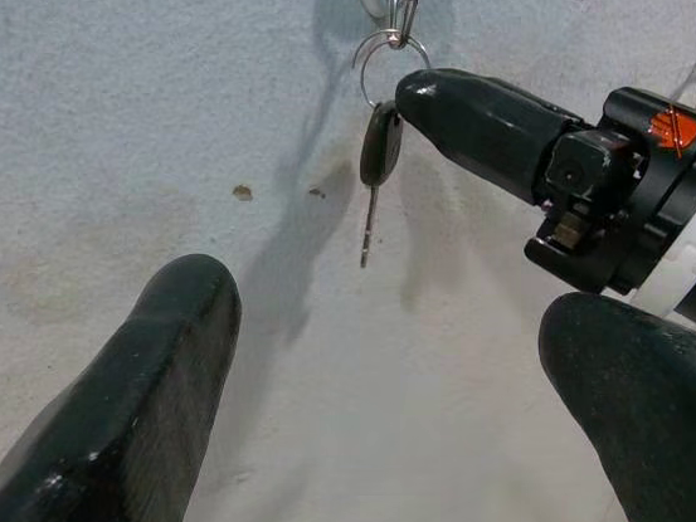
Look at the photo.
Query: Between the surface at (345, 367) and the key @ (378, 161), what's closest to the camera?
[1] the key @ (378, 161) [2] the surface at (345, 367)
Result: 1
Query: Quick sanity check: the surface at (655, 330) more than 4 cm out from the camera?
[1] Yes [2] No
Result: 1
